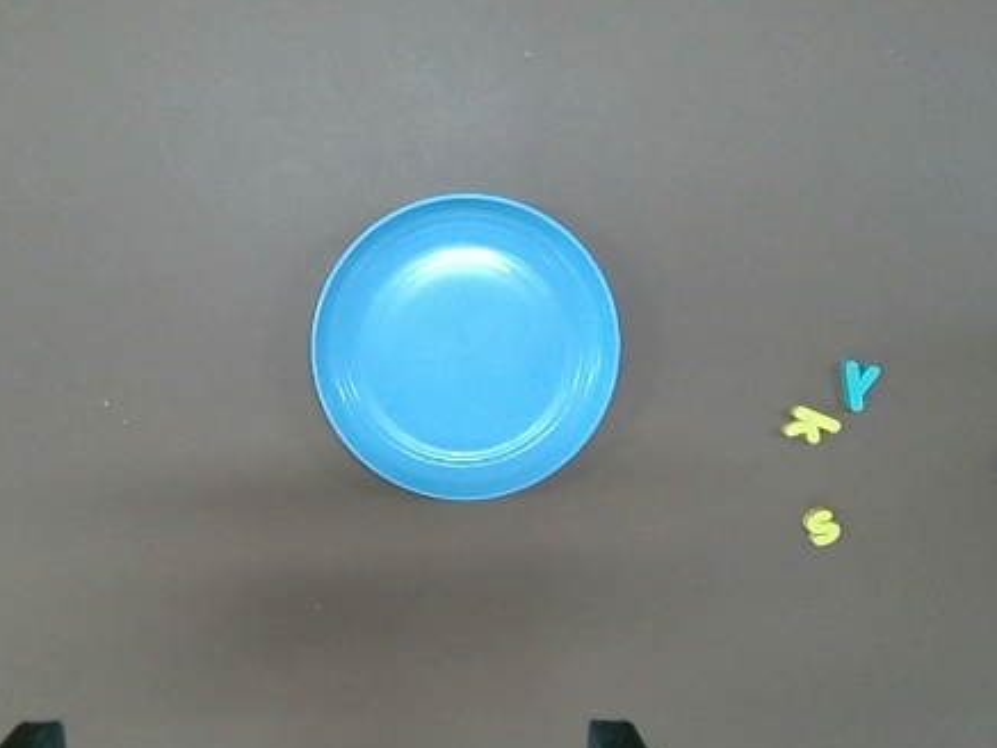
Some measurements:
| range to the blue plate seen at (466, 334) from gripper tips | 17 in. |
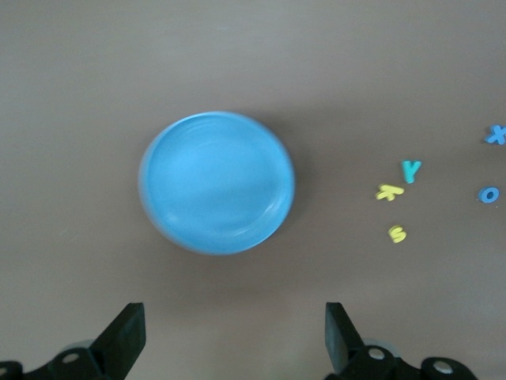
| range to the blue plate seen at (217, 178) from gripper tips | 11 in. |
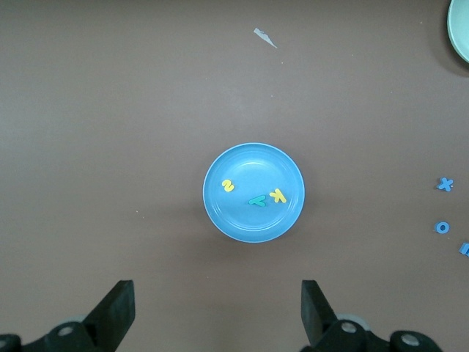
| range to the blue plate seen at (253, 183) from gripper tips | 16 in. |
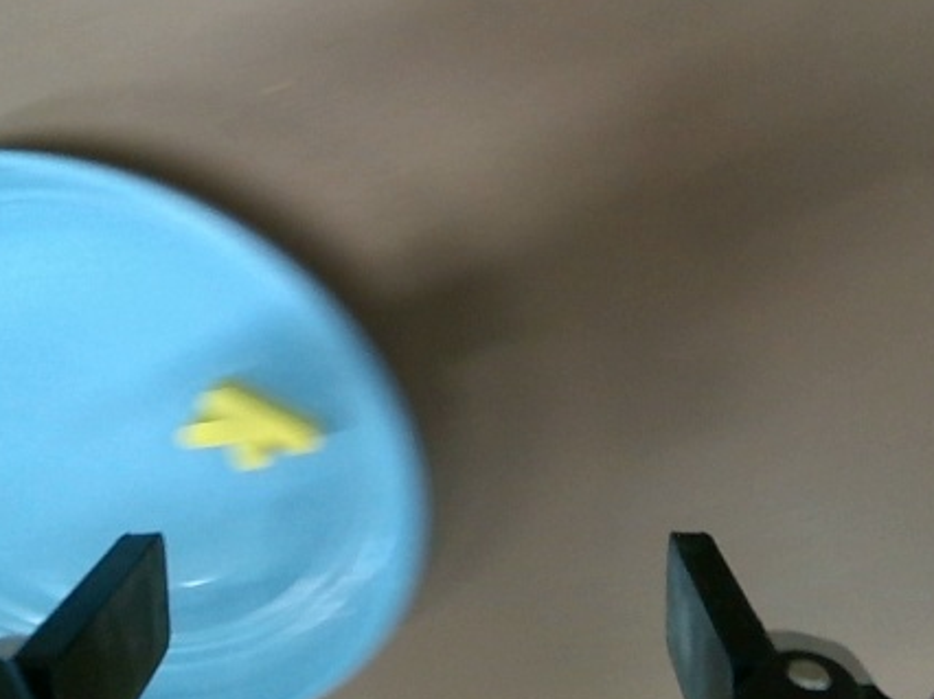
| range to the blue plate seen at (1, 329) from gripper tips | 6 in. |
